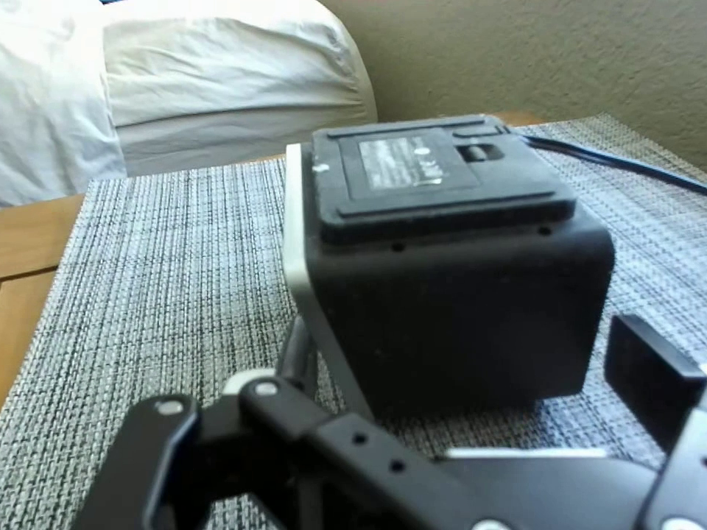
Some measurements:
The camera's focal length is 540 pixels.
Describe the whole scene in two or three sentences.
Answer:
A black boxy device with a silver edge and a label on its upward-facing panel sits on a grey woven mat, with a dark cable running off to the right. The mat lies on a wooden surface, and behind it are something covered in white fabric and a textured beige wall. Parts of a black mechanical gripper fill the foreground.
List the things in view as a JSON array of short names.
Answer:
["black boxy device", "cable", "grey woven mat", "wooden surface", "white fabric-covered object", "beige wall", "black gripper"]
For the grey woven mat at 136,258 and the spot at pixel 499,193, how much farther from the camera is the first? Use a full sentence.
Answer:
The additional distance from the camera to the grey woven mat at 136,258, beyond the spot at pixel 499,193, is 11.4 cm.
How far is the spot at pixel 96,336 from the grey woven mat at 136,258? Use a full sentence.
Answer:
Taking depth into account, the spot at pixel 96,336 and the grey woven mat at 136,258 are 4.9 cm apart.
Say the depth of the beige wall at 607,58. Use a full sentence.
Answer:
The distance between the camera and the beige wall at 607,58 comes out to 40.9 cm.
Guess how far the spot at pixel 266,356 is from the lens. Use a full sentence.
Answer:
The spot at pixel 266,356 is at a depth of 18.9 cm.
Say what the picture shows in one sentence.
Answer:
The picture shows a black gripper in front of a black, boxy electronic device resting on a grey woven mat.
